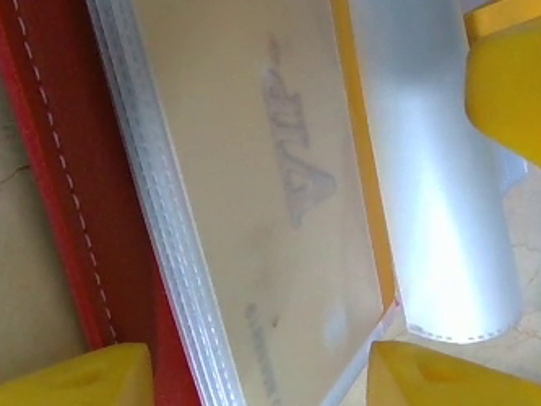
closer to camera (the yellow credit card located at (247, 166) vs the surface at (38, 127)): The surface at (38, 127).
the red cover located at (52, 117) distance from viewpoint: 0.08 m.
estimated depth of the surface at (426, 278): 0.14 m.
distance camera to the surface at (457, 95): 0.13 m.
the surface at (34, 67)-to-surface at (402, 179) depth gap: 0.06 m.
